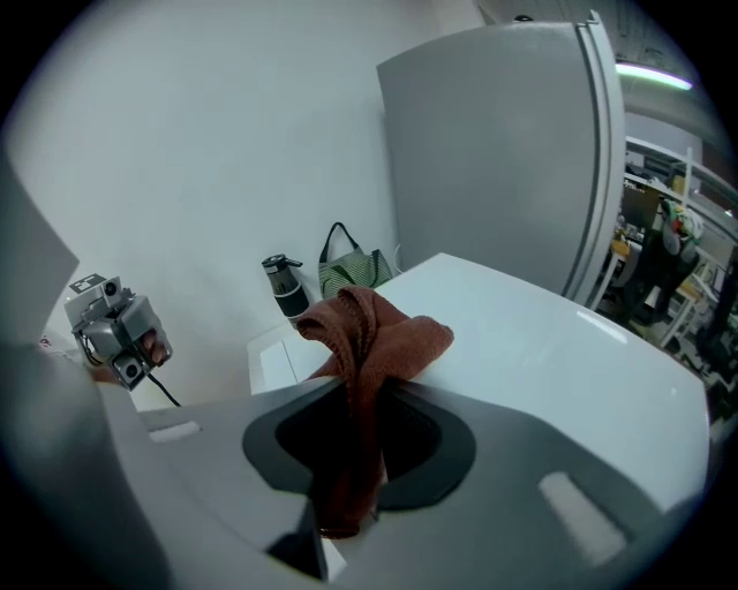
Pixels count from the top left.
Find how much deeper the point at 472,231 is than the point at 358,310 in this image.
28.0 cm
What's the range from the camera to the point at 445,144?
32.3 cm
Find the depth of the point at 302,307.
53.1 cm
How far away from the viewer does the point at 307,292 sit?
60.9 cm
Which has the larger distance to the camera, the point at 247,166 or the point at 459,332?
the point at 247,166
